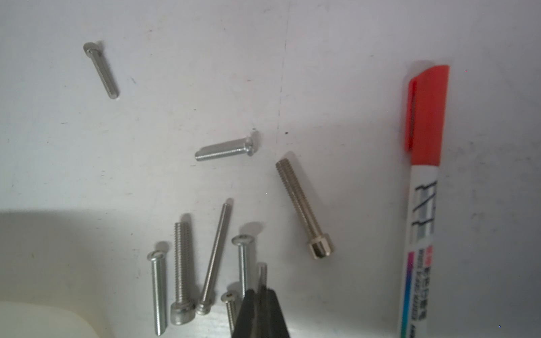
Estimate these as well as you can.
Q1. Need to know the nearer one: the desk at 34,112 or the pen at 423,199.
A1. The pen.

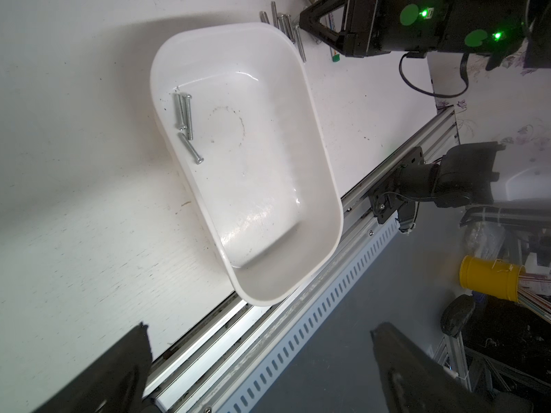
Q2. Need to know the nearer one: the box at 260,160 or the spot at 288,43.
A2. The spot at 288,43.

